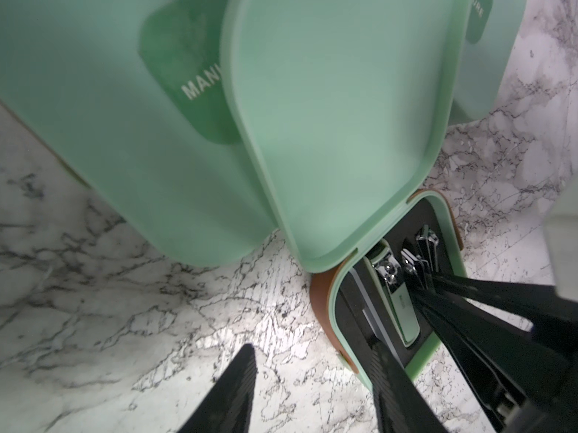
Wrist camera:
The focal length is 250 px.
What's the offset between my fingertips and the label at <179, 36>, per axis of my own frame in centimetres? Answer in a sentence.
The TCP reaches the label at <179, 36> after a tool-frame translation of 4 centimeters to the left, 10 centimeters up and 3 centimeters forward.
